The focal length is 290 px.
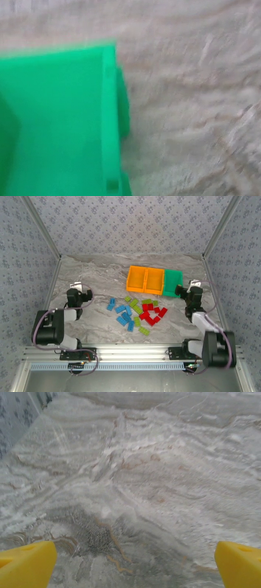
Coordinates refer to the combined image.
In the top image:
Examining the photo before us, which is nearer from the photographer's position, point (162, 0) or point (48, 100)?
point (48, 100)

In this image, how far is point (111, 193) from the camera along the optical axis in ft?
0.490

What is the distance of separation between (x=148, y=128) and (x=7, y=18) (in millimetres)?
302

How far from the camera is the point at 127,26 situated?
381mm

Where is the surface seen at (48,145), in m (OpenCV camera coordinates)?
(-0.076, 0.044, 0.267)

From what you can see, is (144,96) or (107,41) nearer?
(144,96)

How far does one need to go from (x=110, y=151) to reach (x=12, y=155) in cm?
13.8

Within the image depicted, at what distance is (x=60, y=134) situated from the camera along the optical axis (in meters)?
0.274

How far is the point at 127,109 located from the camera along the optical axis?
251 mm

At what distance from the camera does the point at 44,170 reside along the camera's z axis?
0.251m

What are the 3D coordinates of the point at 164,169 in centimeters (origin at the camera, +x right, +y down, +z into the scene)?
(2.8, 6.0, 23.9)

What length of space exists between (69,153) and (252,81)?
19.3 cm

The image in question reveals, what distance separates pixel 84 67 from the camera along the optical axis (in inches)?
9.33

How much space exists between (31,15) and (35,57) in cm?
22.9

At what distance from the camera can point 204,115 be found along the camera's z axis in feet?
0.885

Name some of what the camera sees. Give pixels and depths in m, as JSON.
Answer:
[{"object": "green bin", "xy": [53, 175], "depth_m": 0.246}]

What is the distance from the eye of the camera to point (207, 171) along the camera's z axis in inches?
9.12

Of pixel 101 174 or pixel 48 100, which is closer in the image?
pixel 101 174
